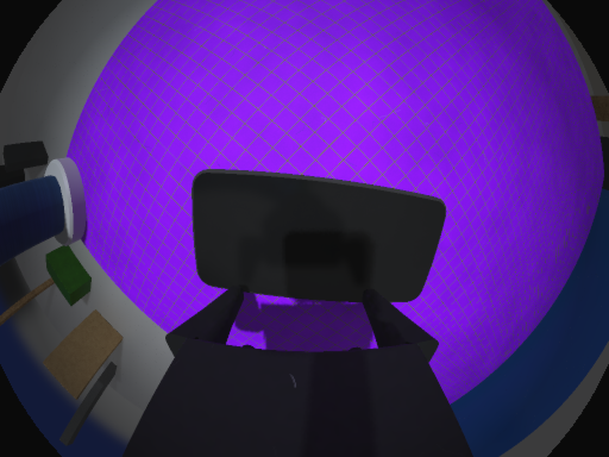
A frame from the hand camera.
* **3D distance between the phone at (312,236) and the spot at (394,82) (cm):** 10.6
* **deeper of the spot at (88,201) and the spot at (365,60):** spot at (88,201)
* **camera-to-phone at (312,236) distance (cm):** 11.5
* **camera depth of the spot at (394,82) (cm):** 9.5
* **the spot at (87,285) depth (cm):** 86.5
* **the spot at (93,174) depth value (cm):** 10.7
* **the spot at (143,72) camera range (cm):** 8.7
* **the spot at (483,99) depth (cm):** 9.2
